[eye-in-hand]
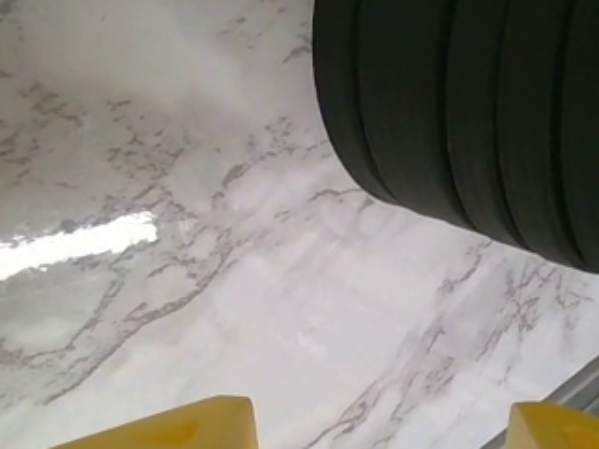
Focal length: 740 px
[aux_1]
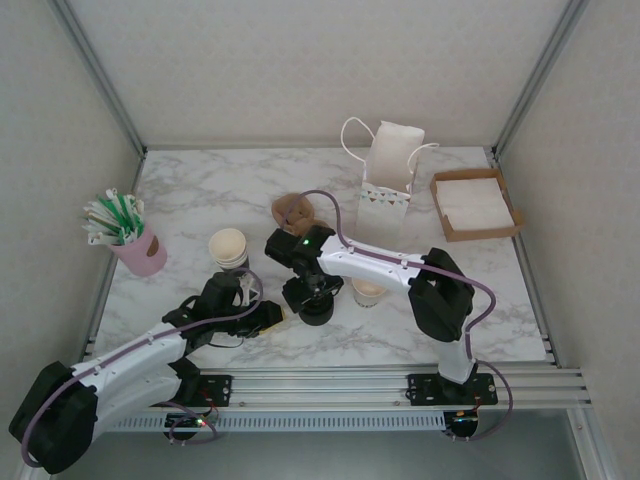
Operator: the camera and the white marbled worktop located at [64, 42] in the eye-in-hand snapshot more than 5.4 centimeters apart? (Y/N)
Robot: Y
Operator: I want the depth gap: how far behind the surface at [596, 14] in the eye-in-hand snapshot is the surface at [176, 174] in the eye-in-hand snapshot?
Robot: Approximately 2.7 centimeters.
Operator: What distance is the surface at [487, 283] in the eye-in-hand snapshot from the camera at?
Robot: About 21.6 centimeters.
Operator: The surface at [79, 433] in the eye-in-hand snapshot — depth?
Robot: 12.5 centimeters, roughly.
